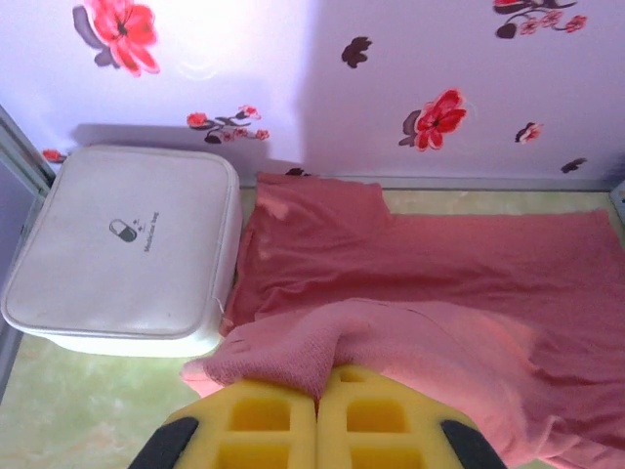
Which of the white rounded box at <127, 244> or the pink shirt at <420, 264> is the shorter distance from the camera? the white rounded box
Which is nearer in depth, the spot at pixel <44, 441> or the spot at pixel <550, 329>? the spot at pixel <44, 441>
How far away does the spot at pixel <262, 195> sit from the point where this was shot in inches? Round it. 23 in
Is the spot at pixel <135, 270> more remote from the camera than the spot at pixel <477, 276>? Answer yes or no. no
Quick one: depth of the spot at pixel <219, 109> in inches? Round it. 21 in
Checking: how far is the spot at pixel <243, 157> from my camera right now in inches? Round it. 24 in
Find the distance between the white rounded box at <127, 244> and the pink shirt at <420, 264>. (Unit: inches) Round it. 16 in
